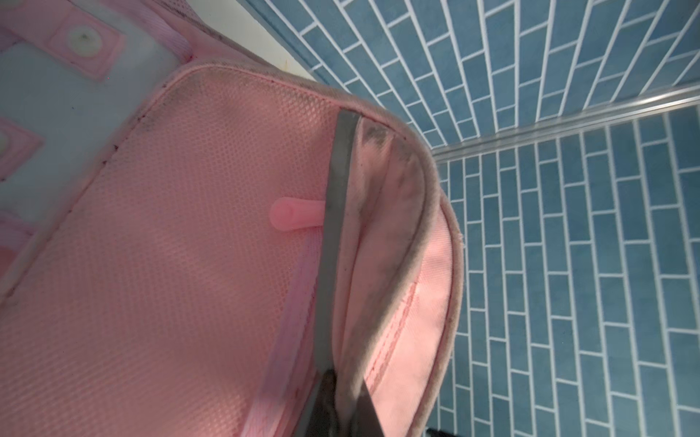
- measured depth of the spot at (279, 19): 37.6 centimeters.
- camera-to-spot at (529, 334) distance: 57.9 centimeters.
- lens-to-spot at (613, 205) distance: 52.5 centimeters.
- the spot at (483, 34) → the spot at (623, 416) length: 71.7 centimeters.
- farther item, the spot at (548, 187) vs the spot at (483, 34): The spot at (548, 187).
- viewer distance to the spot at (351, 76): 47.9 centimeters.
